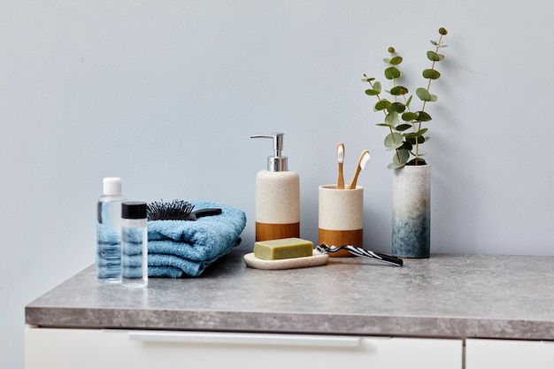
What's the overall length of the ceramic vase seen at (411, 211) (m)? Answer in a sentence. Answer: Judging from the image, the ceramic vase seen at (411, 211) is about 0.15m long.
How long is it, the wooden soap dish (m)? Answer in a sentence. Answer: The true length of the wooden soap dish, not its pixel size, is 0.13m.
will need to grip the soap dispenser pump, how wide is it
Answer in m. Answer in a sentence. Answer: The true width of the soap dispenser pump is 0.07m.
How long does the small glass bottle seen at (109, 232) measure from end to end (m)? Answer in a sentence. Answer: A ruler laid along the small glass bottle seen at (109, 232) would read about 0.15m.
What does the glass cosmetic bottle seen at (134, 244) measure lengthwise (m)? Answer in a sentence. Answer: The actual length of the glass cosmetic bottle seen at (134, 244) is close to 0.12m.
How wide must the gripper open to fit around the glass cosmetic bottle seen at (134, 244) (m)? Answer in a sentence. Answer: To grasp the glass cosmetic bottle seen at (134, 244), the gripper must open about 0.04m.
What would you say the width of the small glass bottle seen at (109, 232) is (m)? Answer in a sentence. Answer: A grasp on the small glass bottle seen at (109, 232) requires a jaw opening of about 0.04m.
